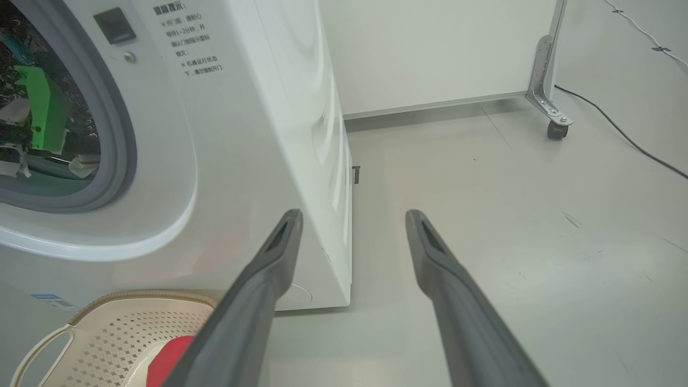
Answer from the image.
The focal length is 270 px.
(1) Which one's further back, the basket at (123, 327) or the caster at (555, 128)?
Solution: The caster.
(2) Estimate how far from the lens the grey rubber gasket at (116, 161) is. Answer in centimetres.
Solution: 26.3 cm.
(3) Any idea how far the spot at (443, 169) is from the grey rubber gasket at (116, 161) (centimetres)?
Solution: 66.7 cm.
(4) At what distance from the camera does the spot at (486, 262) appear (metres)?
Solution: 0.487 m.
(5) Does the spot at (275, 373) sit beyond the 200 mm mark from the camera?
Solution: Yes.
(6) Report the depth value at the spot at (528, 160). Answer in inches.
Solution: 25.9 in.
